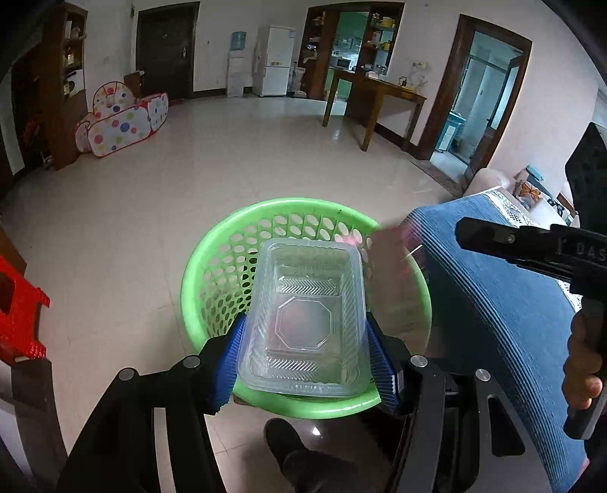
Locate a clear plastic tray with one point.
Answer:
(307, 318)

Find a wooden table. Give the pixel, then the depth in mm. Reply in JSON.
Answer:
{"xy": [379, 94], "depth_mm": 1723}

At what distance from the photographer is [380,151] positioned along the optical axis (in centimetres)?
226.6

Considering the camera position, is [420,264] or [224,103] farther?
[224,103]

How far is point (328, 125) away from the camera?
2.558 meters

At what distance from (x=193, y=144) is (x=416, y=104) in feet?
7.975

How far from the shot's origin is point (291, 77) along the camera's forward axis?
134.12 inches

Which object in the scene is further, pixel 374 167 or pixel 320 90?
pixel 320 90

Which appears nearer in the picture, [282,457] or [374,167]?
[282,457]

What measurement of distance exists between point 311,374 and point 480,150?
308.5 cm

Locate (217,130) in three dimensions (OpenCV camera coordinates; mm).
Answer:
(-895, -1338, 2080)

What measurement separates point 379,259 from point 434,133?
9.177 feet

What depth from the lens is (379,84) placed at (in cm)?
166.9

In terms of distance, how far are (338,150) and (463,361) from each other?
217.7 centimetres

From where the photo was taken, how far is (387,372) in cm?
7.0

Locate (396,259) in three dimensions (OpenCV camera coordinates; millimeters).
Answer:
(116, 3, 276)

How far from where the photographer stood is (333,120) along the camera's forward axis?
9.059ft

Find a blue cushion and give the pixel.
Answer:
(511, 303)

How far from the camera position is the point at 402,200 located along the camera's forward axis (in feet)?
5.469

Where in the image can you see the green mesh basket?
(213, 261)

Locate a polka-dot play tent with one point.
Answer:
[121, 117]

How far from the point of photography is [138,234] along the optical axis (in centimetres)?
103.6
